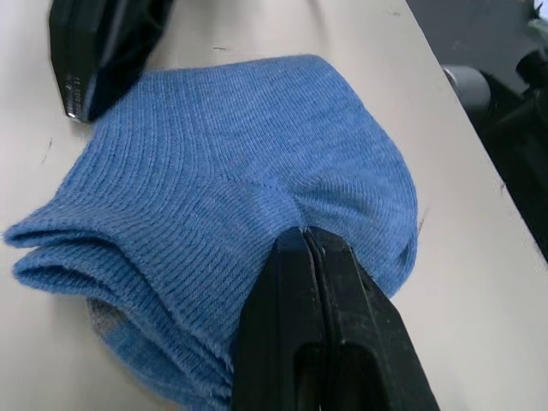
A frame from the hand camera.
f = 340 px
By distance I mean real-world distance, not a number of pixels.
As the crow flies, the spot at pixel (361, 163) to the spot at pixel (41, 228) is 91 millimetres.
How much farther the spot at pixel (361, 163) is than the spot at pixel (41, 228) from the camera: 39 millimetres.
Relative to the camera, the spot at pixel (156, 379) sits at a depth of 80 millimetres.
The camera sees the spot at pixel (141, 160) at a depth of 102 millimetres.
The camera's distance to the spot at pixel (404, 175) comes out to 119 millimetres.
